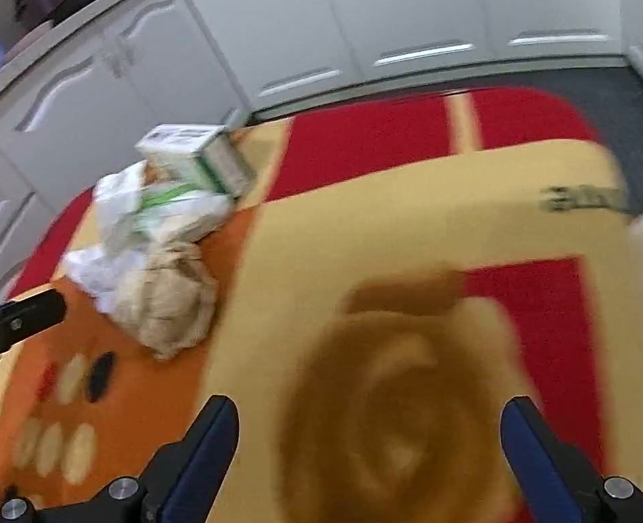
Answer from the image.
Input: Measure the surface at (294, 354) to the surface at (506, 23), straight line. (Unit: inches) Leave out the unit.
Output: 51.8
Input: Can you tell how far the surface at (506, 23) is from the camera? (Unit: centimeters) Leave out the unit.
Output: 106.2
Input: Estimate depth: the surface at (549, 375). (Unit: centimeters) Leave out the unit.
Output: 13.1
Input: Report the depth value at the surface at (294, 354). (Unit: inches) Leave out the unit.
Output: 7.2
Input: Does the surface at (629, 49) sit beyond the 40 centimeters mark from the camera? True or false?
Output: True.
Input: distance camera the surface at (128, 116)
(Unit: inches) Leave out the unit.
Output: 39.1
